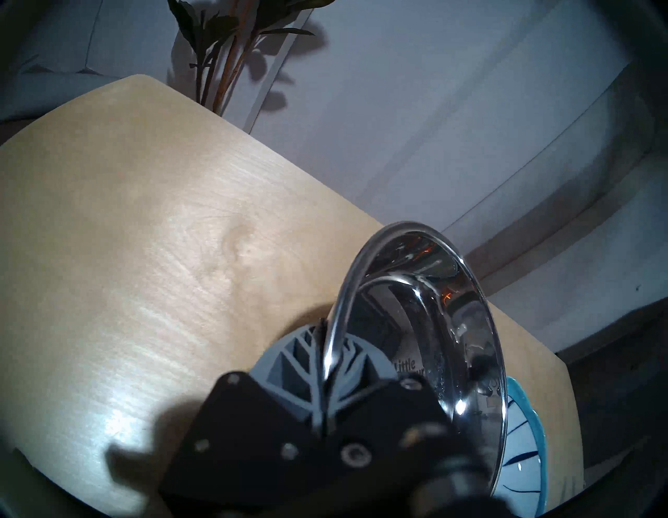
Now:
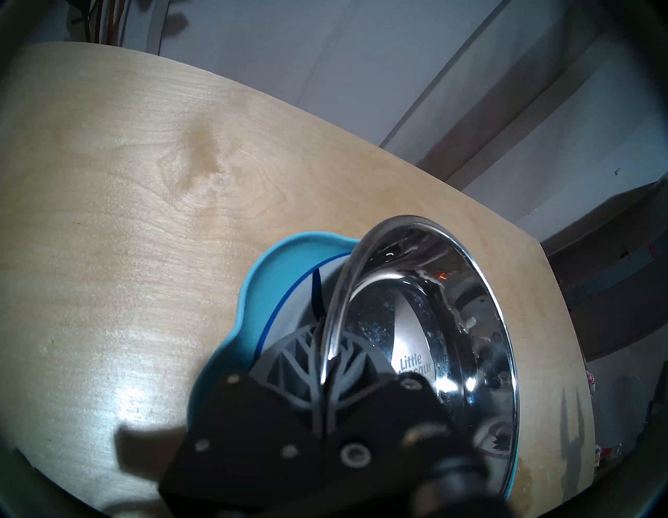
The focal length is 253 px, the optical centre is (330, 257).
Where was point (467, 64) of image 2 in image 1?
[517, 184]
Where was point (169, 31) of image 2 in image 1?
[267, 107]
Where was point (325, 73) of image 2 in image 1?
[395, 177]
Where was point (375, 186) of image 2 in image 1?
hidden
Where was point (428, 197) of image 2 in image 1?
[500, 331]
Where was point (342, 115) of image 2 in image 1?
[400, 212]
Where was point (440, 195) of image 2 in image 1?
[507, 328]
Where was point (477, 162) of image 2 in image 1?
[512, 269]
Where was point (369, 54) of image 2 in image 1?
[436, 168]
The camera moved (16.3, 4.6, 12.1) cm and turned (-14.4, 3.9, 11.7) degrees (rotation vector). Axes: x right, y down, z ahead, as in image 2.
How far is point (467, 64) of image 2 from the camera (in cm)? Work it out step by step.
Same point in image 1: (517, 184)
Lens distortion: too large to triangulate
Estimated depth: about 122.6 cm
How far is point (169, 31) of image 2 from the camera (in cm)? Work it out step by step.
Same point in image 1: (267, 107)
Lens distortion: too large to triangulate
Estimated depth: about 97.3 cm
